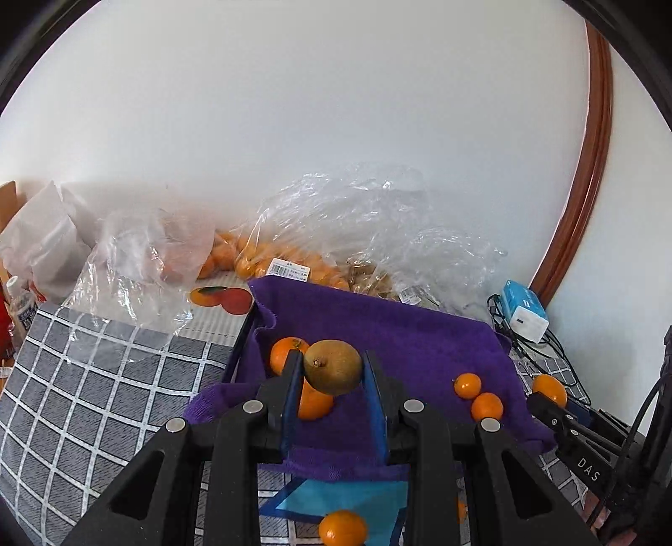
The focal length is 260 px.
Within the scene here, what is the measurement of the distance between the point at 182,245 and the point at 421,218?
0.363m

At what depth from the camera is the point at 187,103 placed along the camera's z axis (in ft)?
0.921

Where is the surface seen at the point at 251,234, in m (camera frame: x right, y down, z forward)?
(-0.116, -0.082, 0.353)

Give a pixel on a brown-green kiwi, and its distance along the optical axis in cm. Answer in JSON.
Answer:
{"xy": [332, 366], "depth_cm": 10.7}

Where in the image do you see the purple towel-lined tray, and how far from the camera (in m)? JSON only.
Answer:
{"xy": [399, 332], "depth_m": 0.329}

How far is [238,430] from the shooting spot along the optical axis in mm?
65

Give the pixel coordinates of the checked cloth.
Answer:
(84,378)

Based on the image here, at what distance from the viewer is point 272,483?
0.151m

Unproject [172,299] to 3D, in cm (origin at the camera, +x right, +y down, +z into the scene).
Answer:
(-17.2, 0.8, 24.0)

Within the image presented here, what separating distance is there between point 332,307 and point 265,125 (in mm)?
291

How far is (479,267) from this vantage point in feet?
1.272

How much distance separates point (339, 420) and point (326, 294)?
0.154 m

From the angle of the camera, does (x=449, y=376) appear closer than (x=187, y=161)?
Yes

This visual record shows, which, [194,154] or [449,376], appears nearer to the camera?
[449,376]

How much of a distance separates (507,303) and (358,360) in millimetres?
503

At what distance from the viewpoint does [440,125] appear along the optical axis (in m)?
0.342

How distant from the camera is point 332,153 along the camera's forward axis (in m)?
0.363

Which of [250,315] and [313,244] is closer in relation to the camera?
[250,315]

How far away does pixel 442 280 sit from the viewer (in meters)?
0.416

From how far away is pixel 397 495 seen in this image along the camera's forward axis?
16.0 cm
